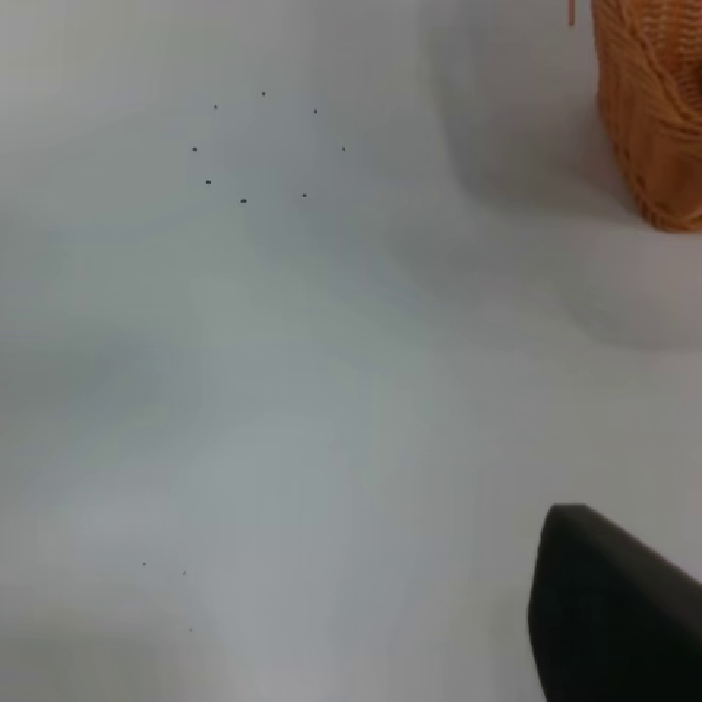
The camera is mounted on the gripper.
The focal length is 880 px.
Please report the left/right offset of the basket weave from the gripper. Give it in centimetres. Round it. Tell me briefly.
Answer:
Close to 19 centimeters right.
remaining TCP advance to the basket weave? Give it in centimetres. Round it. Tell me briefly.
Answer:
Roughly 33 centimeters ahead of the tips.
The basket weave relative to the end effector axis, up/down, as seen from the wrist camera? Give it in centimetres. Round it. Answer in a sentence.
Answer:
Offset is 3 centimeters up.
